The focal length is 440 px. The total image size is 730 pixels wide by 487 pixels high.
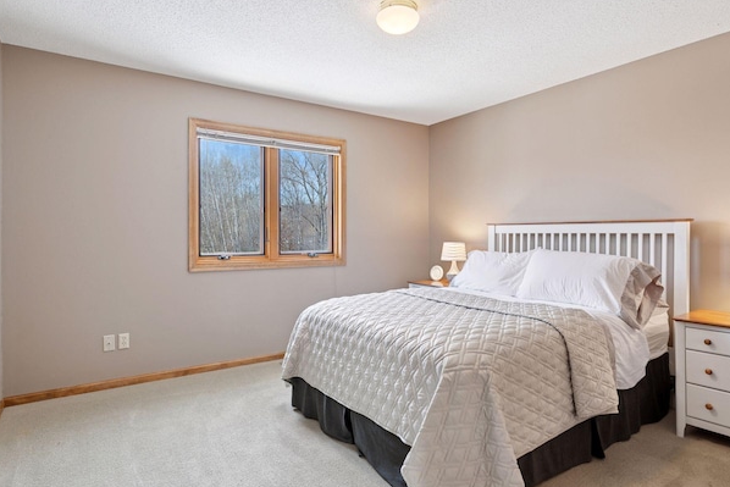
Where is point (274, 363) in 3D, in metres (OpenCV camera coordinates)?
(-0.81, 1.06, 3.87)

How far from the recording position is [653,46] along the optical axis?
2.92 metres

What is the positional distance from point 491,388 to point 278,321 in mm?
2670

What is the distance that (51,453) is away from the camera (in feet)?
7.44

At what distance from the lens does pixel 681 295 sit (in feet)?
9.15

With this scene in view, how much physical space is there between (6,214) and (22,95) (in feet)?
2.64

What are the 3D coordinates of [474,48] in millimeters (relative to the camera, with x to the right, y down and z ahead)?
(742, -1327, 2959)

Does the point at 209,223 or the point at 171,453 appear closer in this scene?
the point at 171,453

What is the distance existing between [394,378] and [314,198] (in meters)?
2.70

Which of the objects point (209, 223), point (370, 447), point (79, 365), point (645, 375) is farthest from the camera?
point (209, 223)

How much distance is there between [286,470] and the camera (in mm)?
2110

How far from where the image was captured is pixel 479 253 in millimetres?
3788

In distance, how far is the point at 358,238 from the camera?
4.51 meters

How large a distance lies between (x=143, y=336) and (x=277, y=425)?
1.46 metres

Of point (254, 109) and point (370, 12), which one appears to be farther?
point (254, 109)

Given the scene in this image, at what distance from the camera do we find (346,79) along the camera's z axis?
11.7ft

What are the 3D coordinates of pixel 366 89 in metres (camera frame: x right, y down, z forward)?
(0.02, -1.34, 3.80)

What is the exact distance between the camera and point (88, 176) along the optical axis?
3162mm

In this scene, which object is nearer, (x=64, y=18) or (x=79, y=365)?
(x=64, y=18)

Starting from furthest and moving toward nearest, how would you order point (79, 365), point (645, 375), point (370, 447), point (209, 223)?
point (209, 223)
point (79, 365)
point (645, 375)
point (370, 447)

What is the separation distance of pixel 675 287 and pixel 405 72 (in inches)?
95.3

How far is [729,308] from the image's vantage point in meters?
2.73

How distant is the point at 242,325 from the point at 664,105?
12.0ft
